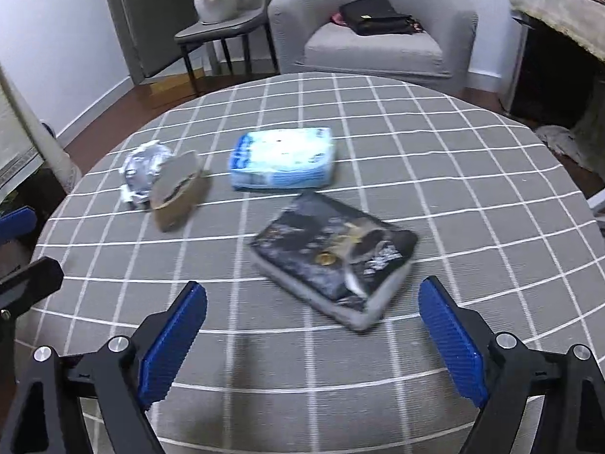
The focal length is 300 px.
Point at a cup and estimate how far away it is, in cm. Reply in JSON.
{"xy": [178, 185], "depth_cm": 19.8}
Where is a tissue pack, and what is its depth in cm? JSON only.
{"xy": [283, 157], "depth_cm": 21.5}
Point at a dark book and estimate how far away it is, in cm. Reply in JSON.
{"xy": [336, 254], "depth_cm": 14.3}
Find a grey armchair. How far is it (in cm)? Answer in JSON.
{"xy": [374, 50], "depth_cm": 89.9}
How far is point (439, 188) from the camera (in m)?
0.202
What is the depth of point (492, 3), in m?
1.070
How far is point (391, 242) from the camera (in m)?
0.143
